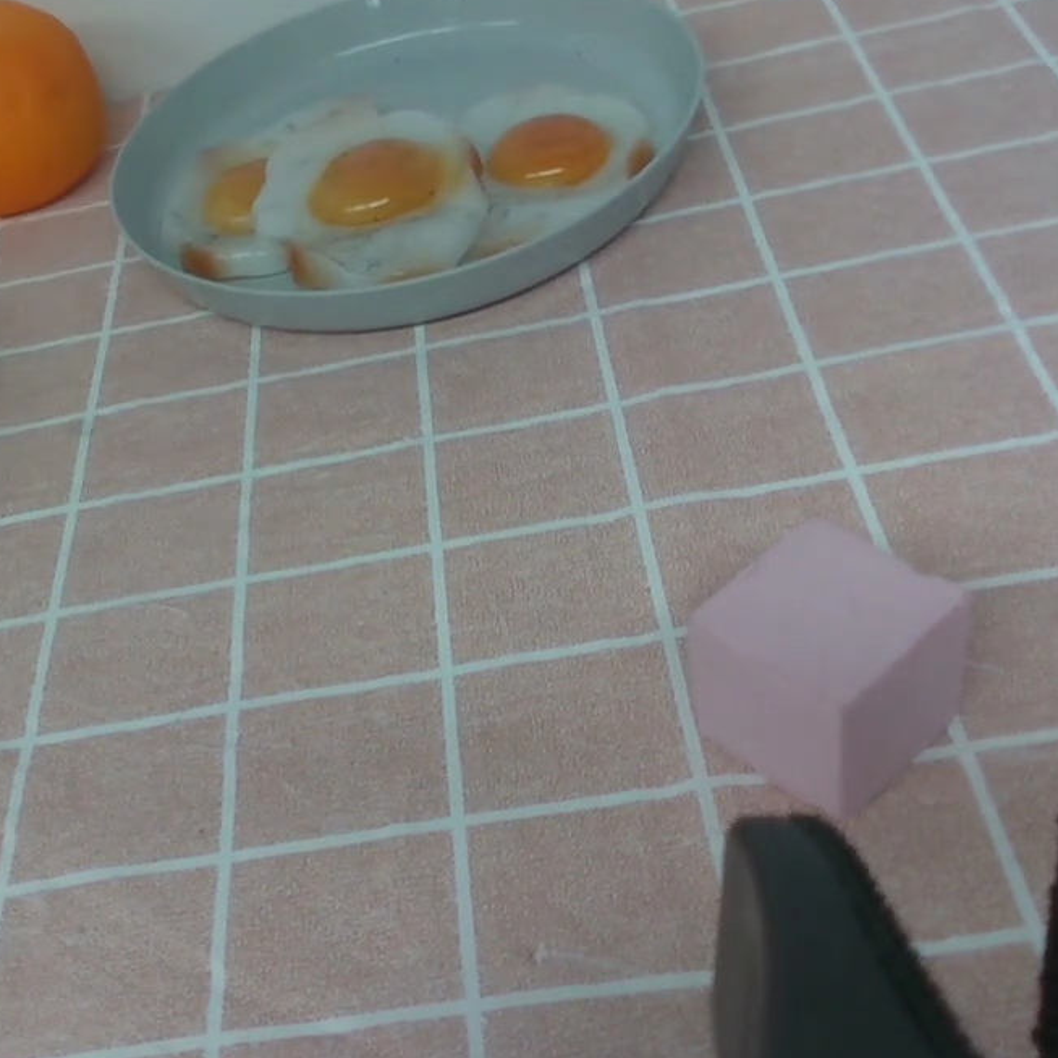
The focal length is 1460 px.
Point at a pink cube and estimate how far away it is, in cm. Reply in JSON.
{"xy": [830, 657], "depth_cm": 25.7}
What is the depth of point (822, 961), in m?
0.084
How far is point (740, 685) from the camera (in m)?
0.271
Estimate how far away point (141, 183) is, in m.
0.501
